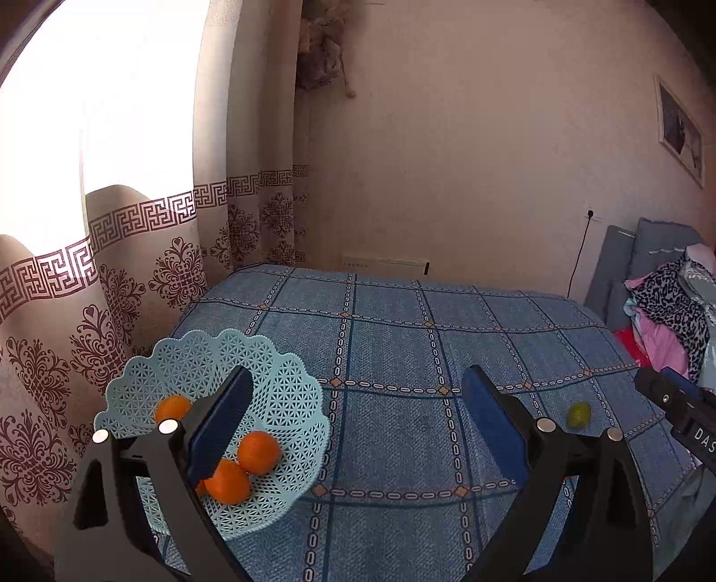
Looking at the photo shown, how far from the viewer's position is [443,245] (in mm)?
1252

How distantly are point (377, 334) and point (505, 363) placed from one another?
19.0cm

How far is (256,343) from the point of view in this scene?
0.272 metres

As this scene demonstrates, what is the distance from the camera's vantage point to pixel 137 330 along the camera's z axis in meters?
0.377

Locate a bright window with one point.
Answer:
(90,99)

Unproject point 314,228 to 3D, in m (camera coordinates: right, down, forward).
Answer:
(-0.190, -0.308, 1.258)

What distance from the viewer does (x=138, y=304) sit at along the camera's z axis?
0.375 m

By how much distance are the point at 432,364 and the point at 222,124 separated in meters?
0.575

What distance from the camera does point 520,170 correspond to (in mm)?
1042

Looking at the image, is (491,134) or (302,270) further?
(491,134)

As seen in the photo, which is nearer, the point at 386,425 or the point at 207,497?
the point at 207,497

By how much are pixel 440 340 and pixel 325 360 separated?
0.549 feet

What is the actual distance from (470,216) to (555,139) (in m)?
0.650

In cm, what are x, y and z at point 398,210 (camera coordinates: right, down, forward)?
(19.4, -37.8, 119.5)

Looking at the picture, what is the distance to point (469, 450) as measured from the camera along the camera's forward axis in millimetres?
231

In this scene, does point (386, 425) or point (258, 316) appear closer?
point (386, 425)

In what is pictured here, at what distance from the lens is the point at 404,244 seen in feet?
4.163

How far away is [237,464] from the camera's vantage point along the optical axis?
177 millimetres
